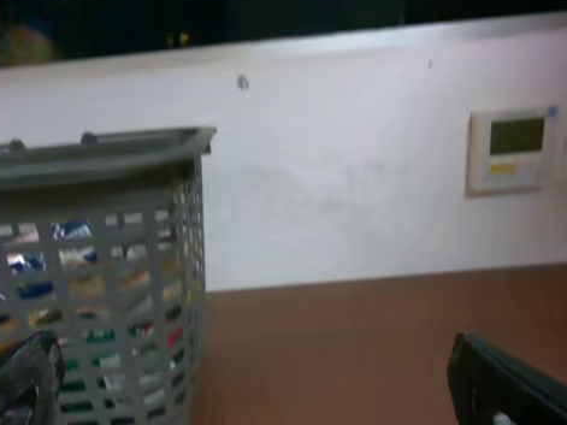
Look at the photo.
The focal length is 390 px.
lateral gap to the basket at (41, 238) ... left by 6 inches
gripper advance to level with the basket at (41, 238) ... 6 inches
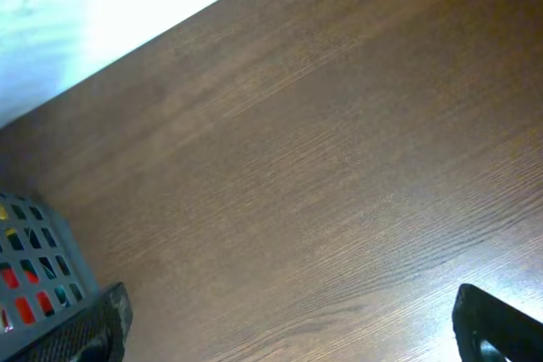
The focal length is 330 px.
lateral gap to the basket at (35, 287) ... left by 10 inches
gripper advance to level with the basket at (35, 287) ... 7 inches
